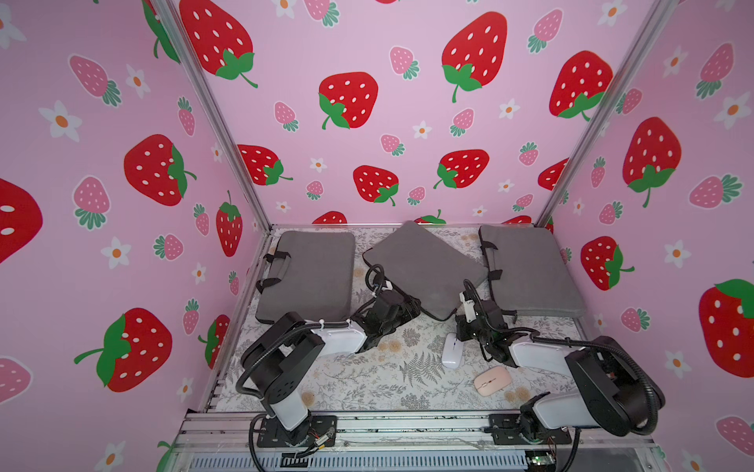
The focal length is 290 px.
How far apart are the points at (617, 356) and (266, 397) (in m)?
0.574
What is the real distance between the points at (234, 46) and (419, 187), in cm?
71.1
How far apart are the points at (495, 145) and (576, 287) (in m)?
0.572
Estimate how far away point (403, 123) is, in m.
0.936
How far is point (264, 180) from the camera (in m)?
1.099
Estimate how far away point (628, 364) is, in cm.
46.8
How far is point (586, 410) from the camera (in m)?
0.477
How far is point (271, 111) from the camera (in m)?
0.902
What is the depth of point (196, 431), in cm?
76.5
